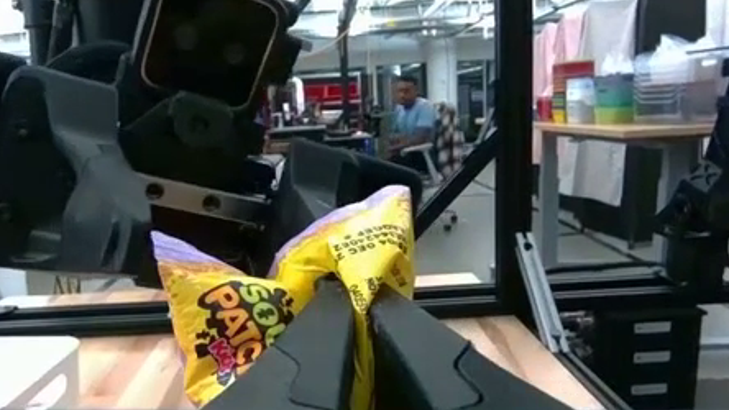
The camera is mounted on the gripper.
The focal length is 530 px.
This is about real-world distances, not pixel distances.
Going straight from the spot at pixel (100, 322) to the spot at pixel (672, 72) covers 88 inches.
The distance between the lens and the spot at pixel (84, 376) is 22 inches.
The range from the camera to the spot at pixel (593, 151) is 156 inches.
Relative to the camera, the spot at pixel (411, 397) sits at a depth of 3 inches.
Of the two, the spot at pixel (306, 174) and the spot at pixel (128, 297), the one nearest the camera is the spot at pixel (306, 174).
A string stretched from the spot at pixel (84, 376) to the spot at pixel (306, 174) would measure 20 inches.
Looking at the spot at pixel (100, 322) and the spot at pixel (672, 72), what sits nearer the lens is the spot at pixel (100, 322).
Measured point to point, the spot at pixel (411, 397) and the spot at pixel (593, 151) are 166 inches apart.
